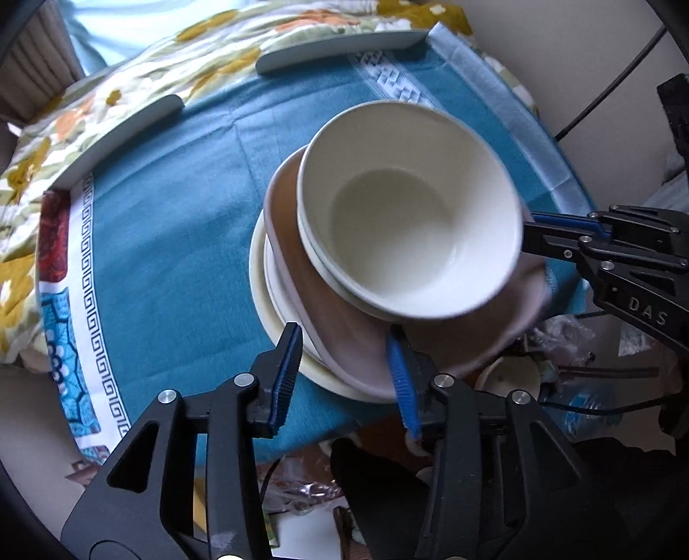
What is the distance between the camera and the blue tablecloth seen at (164,241)?
8.4 inches, roughly.
What's the camera's distance to the surface at (404,258)?
Looks like 5.3 inches.
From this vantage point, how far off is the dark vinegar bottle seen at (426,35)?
I don't see a dark vinegar bottle.
